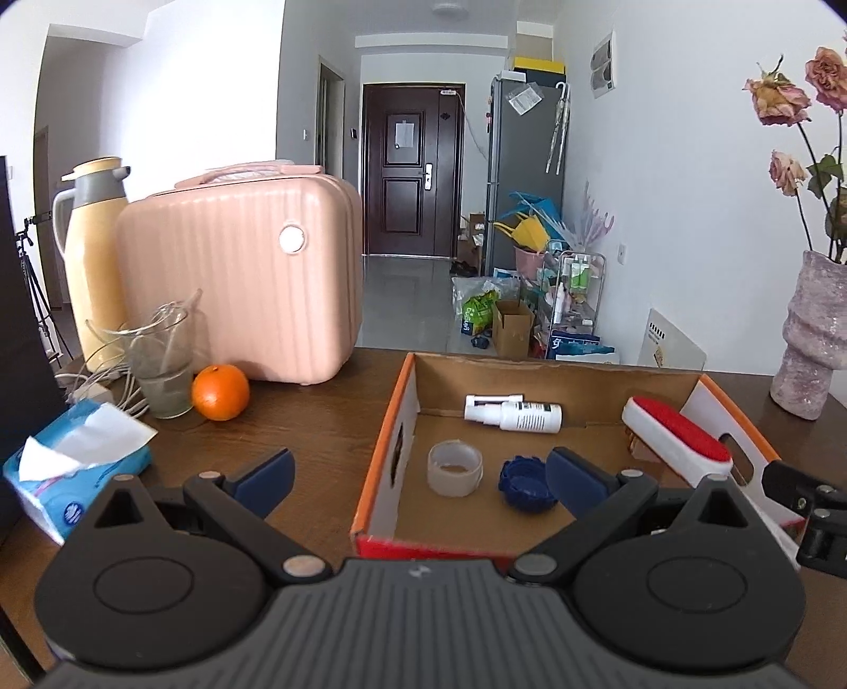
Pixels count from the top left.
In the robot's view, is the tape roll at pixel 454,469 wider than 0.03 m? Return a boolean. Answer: True
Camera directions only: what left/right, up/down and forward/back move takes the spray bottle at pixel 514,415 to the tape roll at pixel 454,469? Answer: Left by 0.063 m, then down by 0.038 m, then back by 0.052 m
